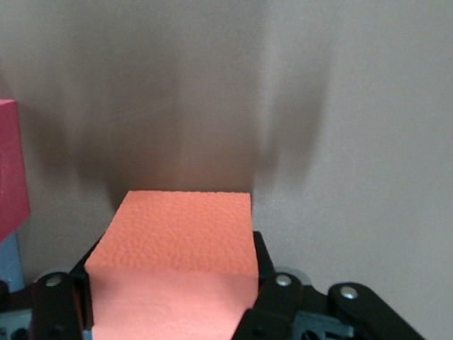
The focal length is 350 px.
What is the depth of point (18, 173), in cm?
16.7
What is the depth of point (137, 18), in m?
0.150
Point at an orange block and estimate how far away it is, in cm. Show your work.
Location: (171, 268)
Edge pixels: (85, 265), (256, 265)
Apparent size = 256 - 85 = 171 px
Actual size ≈ 5.7 cm
Depth = focal length · actual size / apparent size = 350 · 5.7 / 171 = 11.7 cm
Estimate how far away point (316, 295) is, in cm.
11.4
